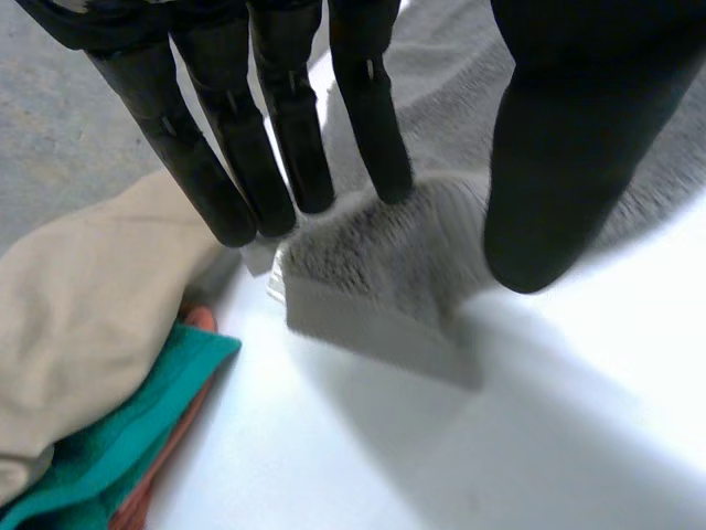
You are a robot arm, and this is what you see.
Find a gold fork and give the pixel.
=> I'd need a view that shows the gold fork, and this one doesn't.
i need the depth for the surface at <237, 403>
=> I'd say 0.271 metres.
Can the camera see the teal cloth right now? Write 1 for yes and 0 for no.
=> 1
Give me the range from the camera to the surface at <143, 409>.
=> It's roughly 0.249 metres from the lens.
